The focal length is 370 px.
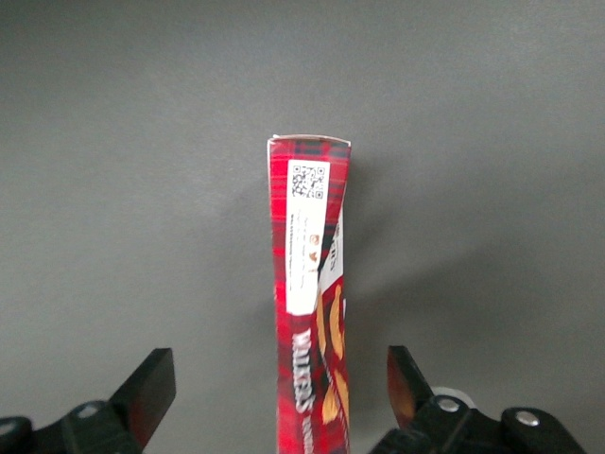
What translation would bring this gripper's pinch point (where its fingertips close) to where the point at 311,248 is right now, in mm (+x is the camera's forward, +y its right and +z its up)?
(9, 15, 45)

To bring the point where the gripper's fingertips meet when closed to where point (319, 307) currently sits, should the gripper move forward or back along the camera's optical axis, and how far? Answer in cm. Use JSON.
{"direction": "forward", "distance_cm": 4.6}

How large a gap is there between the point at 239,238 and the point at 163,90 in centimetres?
12.6

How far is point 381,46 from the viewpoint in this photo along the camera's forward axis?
10.34 inches

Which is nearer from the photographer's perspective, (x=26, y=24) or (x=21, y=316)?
(x=26, y=24)

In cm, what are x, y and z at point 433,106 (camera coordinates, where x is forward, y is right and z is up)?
(26.6, 9.3, 9.1)

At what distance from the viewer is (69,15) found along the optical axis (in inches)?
10.70

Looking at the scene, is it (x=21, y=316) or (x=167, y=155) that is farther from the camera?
(x=21, y=316)

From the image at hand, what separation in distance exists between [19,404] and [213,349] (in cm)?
17.7

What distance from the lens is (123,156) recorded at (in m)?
0.282

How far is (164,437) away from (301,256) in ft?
0.797

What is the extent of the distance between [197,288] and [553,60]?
31.2 centimetres

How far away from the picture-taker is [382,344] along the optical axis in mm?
289

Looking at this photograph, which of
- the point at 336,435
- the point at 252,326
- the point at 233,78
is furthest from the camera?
the point at 252,326

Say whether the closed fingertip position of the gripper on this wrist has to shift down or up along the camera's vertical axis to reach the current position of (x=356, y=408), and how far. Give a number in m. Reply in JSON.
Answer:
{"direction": "down", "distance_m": 0.091}

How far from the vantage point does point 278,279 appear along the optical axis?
17.7cm

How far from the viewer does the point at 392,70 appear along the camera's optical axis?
264 millimetres

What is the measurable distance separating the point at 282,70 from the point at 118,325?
0.240 meters

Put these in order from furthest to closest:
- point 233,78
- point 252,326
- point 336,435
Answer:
point 252,326 > point 233,78 > point 336,435

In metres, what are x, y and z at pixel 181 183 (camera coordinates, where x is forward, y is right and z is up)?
(0.282, -0.096, 0.038)

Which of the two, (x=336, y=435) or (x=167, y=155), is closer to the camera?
(x=336, y=435)

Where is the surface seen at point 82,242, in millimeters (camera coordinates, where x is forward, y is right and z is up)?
(292, -178, -8)

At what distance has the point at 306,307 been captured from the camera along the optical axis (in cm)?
17.3

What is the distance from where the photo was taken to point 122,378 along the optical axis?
0.305m

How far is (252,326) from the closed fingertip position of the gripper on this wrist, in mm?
135

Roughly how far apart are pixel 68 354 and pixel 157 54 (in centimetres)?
25.2

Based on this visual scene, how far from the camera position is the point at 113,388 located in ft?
1.004
